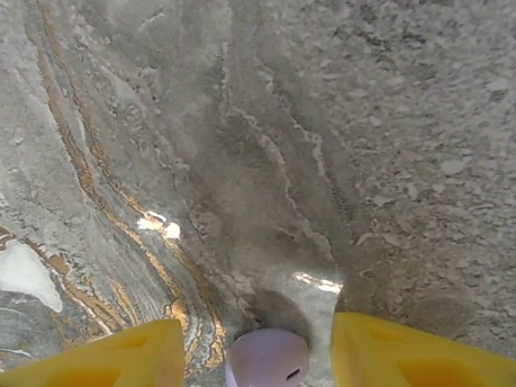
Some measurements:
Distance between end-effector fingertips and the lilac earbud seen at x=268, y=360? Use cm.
0.5 cm
